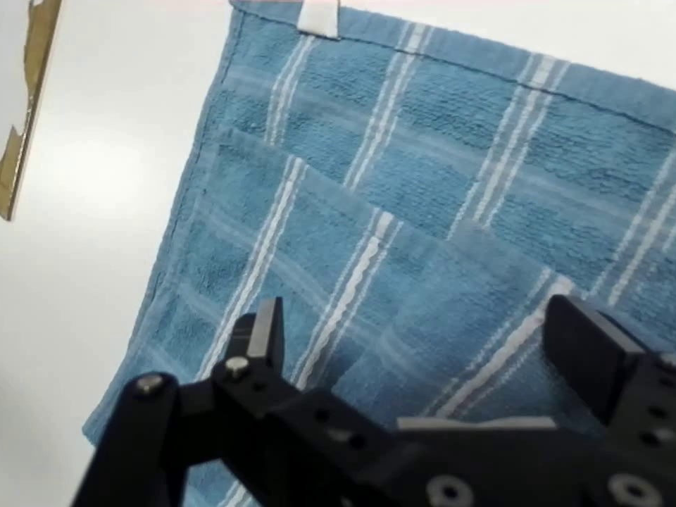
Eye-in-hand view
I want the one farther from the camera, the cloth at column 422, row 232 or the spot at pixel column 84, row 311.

The spot at pixel column 84, row 311

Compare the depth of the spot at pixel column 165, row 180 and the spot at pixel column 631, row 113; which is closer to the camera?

The spot at pixel column 631, row 113

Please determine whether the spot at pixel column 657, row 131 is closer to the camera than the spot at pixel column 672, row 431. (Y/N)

N

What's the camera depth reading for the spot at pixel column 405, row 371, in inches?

7.4 inches

